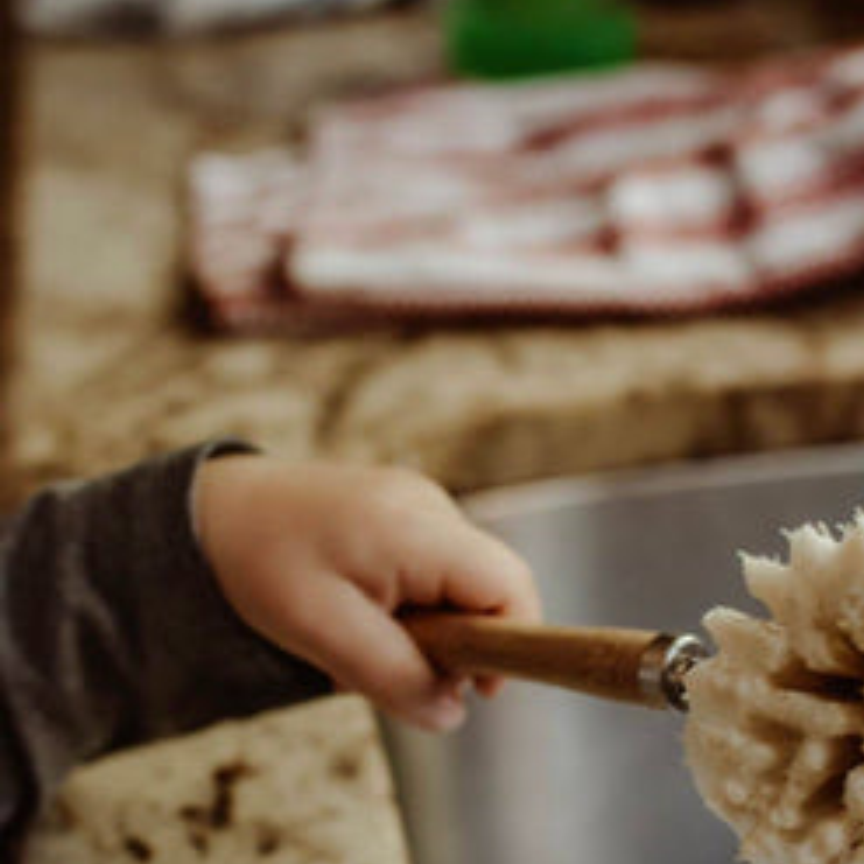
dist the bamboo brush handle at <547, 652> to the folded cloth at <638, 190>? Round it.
32 centimeters
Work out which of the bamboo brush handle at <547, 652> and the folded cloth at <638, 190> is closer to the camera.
the bamboo brush handle
